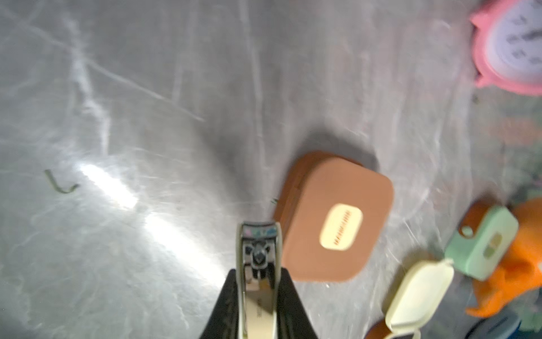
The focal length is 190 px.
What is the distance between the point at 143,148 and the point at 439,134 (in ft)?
1.014

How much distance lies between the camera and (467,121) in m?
0.240

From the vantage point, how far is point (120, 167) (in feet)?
0.403

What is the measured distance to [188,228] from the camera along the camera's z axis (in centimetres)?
14.8

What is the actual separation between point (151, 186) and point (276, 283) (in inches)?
4.14

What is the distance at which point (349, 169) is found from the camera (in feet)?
0.509

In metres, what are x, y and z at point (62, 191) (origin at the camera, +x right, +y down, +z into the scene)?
(-0.122, 0.012, 0.115)

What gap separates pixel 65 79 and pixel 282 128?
13.6 centimetres

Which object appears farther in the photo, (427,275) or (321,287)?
(427,275)

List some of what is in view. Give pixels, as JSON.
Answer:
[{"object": "cream-handled nail clipper", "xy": [257, 252]}]

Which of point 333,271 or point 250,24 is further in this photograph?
point 333,271

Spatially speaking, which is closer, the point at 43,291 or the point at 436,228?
the point at 43,291

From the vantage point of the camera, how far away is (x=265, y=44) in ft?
0.444

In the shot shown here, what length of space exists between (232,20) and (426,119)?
22.6cm

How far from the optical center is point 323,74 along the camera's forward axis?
0.156 m

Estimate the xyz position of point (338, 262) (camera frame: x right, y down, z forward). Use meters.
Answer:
(0.071, 0.081, 0.178)

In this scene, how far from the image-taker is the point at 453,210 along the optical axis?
0.282 m

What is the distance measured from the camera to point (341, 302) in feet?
0.791
